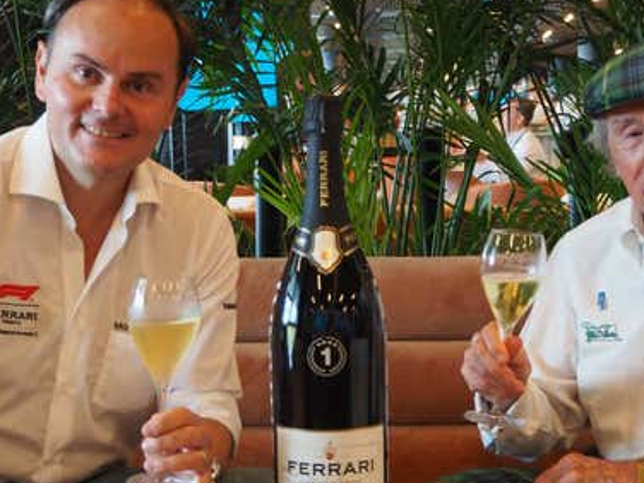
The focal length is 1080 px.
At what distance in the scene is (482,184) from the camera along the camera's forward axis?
5068mm

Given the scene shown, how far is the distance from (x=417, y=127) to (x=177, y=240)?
1560 mm

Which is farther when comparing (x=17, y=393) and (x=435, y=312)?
(x=435, y=312)

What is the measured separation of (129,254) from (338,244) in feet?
1.81

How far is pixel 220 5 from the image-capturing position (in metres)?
3.06

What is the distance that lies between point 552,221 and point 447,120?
52 cm

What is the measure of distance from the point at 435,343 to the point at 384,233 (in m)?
0.98

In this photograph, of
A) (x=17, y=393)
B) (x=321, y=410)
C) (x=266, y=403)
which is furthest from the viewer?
(x=266, y=403)

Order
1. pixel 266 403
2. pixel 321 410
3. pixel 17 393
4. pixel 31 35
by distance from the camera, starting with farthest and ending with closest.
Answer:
pixel 31 35 > pixel 266 403 > pixel 17 393 > pixel 321 410

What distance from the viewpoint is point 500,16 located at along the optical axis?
3201 mm

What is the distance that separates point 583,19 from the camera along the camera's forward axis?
3.12 metres

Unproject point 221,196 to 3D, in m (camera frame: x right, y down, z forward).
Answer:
(-0.28, -0.13, 3.06)

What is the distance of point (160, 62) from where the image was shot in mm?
1563

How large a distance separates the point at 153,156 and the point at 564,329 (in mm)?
1665

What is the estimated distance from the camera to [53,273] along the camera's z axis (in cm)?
165

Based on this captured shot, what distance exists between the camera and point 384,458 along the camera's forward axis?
1.19 meters

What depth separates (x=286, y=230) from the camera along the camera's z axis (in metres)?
3.39

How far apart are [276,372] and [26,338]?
54 centimetres

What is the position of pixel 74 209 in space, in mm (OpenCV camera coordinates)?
(-388, -50, 1698)

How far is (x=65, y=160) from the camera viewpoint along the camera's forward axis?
1.65 metres

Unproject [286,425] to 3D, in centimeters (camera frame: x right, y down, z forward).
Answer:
(-4, 20, 117)

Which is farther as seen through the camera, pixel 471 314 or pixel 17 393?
pixel 471 314

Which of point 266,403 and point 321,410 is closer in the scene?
point 321,410
